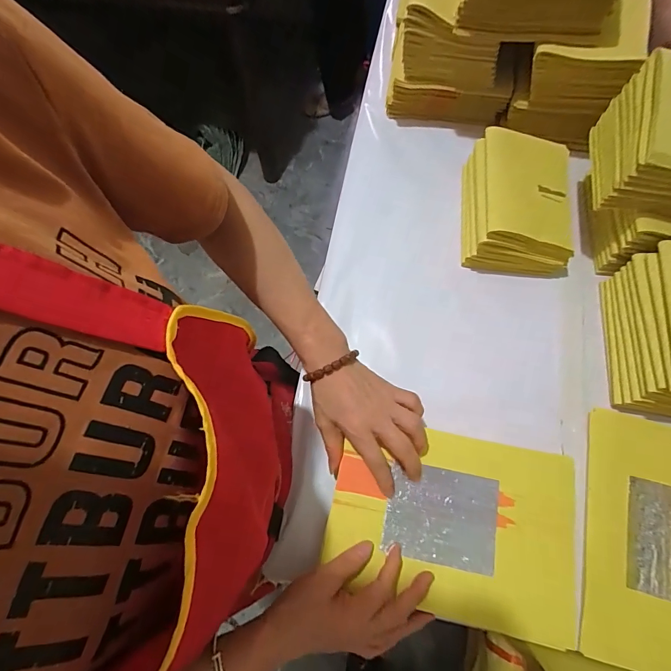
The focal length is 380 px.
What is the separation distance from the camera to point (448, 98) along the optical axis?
1.781ft

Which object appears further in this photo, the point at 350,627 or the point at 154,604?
the point at 350,627

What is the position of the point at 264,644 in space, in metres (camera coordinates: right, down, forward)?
(-0.056, 0.245, 0.302)

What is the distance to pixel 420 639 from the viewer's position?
3.775 feet

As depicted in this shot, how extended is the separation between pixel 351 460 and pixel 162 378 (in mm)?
280

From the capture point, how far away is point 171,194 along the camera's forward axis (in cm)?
25.9

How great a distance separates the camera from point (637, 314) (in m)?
0.427

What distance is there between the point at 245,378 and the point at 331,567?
202mm

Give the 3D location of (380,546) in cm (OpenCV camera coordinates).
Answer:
(4.3, 20.0, 36.0)

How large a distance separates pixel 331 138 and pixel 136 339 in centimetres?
181.7

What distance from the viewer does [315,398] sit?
1.215 feet

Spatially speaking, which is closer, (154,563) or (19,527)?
(19,527)

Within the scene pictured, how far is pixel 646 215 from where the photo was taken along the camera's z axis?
0.423 metres

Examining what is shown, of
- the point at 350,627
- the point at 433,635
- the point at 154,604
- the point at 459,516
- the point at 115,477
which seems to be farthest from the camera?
the point at 433,635

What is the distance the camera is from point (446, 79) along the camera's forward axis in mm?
516

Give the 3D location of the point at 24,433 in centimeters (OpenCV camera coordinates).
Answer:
(-11.7, 3.7, 14.2)

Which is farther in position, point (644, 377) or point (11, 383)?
point (644, 377)

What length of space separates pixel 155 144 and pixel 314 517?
1.165ft

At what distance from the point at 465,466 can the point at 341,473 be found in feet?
0.425

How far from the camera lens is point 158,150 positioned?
0.776 ft

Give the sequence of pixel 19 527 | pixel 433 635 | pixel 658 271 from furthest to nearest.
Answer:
pixel 433 635 → pixel 658 271 → pixel 19 527

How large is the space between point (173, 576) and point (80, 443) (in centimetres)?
9.3

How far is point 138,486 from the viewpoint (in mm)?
175
